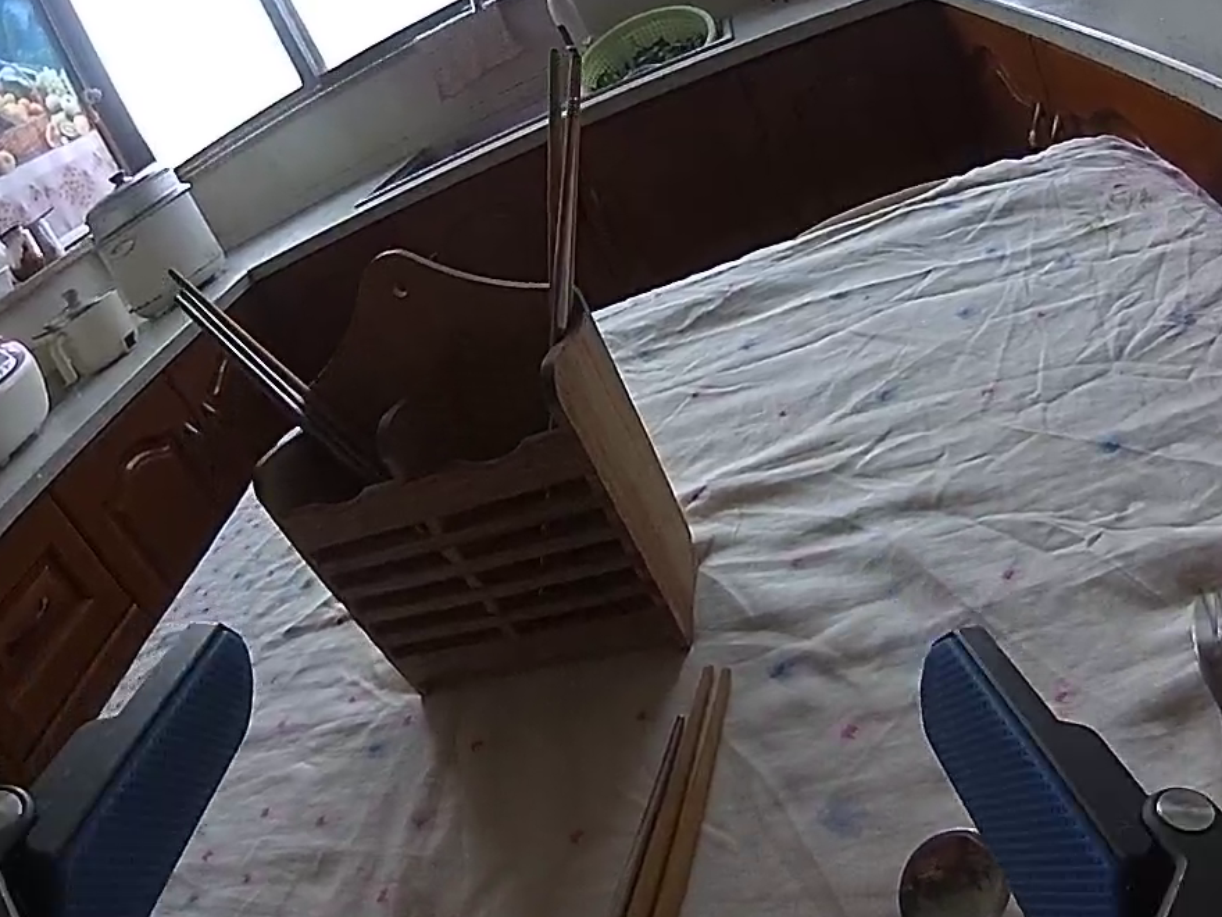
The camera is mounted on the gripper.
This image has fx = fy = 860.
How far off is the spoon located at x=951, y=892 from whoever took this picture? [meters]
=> 0.192 m
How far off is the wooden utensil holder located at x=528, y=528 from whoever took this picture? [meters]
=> 0.325 m
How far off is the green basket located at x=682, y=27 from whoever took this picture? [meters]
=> 1.633 m
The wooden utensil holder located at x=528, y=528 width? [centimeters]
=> 15.4 cm
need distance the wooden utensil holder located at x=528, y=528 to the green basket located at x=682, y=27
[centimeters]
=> 154.5 cm
